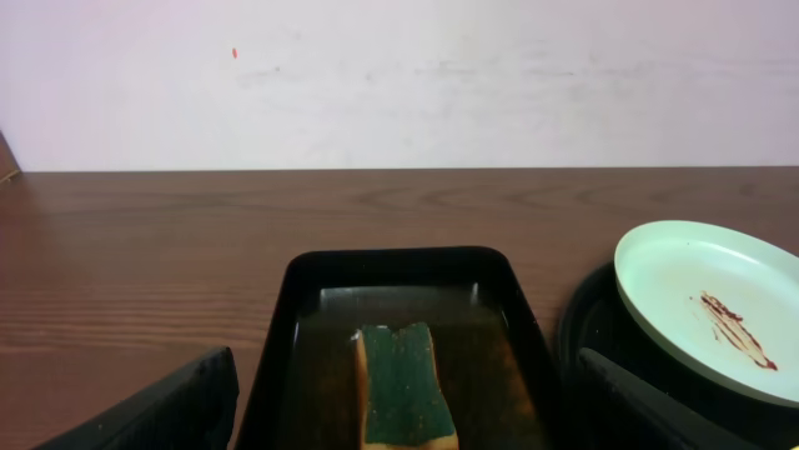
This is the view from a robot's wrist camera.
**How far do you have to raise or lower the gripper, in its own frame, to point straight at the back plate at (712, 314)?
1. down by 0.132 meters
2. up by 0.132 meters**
1

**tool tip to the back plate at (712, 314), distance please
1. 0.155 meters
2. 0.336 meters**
2

